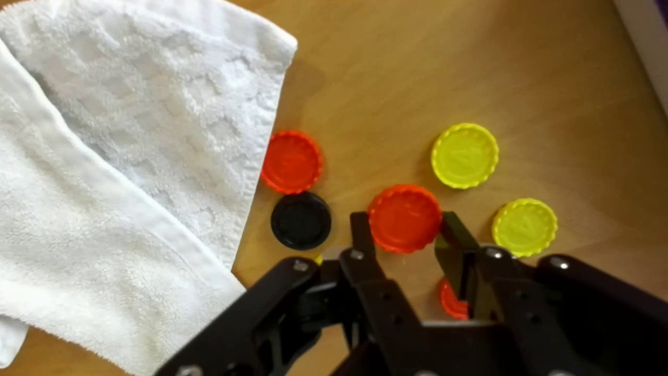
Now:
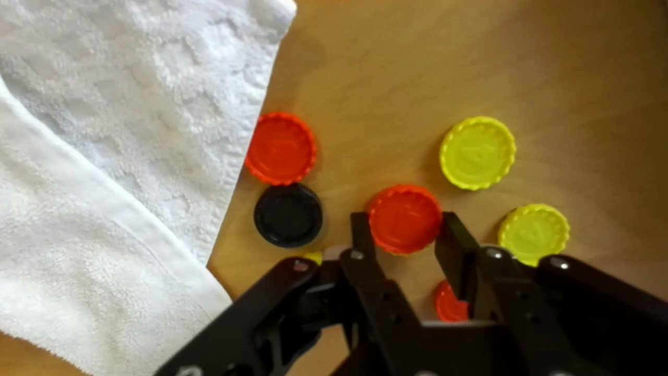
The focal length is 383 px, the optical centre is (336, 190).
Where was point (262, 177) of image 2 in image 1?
[276, 187]
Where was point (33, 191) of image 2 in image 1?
[85, 209]
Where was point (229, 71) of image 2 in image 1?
[244, 98]
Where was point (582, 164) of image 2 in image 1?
[562, 160]
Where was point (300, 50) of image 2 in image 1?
[303, 77]
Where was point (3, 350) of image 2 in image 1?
[55, 357]
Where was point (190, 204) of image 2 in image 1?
[215, 216]
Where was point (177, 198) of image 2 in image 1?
[204, 211]
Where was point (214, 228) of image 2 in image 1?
[236, 236]
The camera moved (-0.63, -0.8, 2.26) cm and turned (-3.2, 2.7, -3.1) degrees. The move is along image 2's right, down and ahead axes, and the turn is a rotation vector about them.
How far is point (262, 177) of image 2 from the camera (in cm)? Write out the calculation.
Same point in image 1: (276, 187)
Lens distortion: small
Without the rotation = (276, 187) rotated by (3.2, -2.7, 3.1) degrees = (258, 162)
Shift in y = 162 - 177 = -15 px
Pixels from centre = 162 - 190 = -28 px
Depth = (focal length * move down - pixels from centre * move ahead) / shift = (383 * (-0.8) - (-28) * 2.26) / (-15) = (-306.4 - (-63.28)) / (-15) = -243.12 / (-15) = 16.2 cm
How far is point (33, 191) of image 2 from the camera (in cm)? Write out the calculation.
Same point in image 1: (85, 209)
Lens distortion: small
Without the rotation = (85, 209) rotated by (3.2, -2.7, 3.1) degrees = (58, 173)
Shift in x = 58 - 33 = 25 px
Pixels from centre = 58 - 336 = -278 px
Depth = (focal length * move right - pixels from centre * move ahead) / shift = (383 * (-0.63) - (-278) * 2.26) / 25 = (-241.29 - (-628.28)) / 25 = 386.99 / 25 = 15.5 cm
